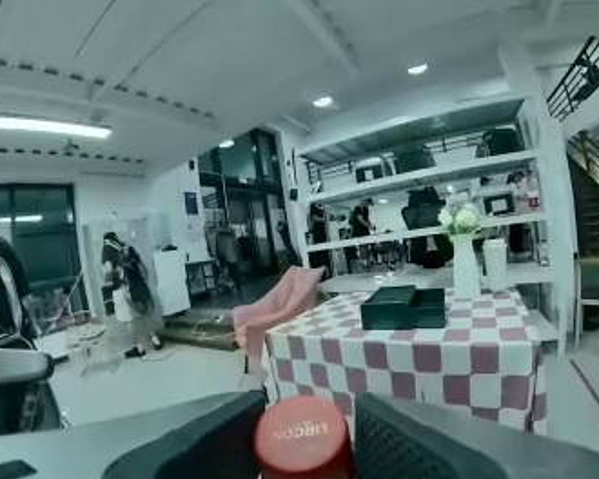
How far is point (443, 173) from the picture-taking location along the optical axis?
5.970 feet

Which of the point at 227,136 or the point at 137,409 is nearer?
the point at 137,409

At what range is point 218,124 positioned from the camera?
11.706 ft

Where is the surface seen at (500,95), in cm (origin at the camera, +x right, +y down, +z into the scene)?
(138.5, -104.2, 155.5)

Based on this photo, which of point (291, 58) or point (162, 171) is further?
point (162, 171)

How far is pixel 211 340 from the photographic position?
10.508ft

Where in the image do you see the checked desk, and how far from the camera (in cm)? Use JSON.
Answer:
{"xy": [452, 361], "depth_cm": 55.8}

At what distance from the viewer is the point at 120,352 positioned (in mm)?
3162

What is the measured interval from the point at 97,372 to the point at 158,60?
11.261ft

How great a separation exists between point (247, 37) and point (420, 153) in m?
1.800

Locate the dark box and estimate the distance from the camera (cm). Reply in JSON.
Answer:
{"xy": [402, 311], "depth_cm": 72.9}

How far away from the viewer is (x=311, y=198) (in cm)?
233.5

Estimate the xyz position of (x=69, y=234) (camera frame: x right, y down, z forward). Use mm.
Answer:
(-3683, -134, 3713)

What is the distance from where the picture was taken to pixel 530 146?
71.08 inches

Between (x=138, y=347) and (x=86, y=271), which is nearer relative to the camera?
(x=138, y=347)

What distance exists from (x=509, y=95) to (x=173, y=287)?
4844 millimetres

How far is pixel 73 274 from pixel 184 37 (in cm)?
383.5

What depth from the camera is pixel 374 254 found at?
19.235 ft

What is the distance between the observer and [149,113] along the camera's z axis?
2769mm
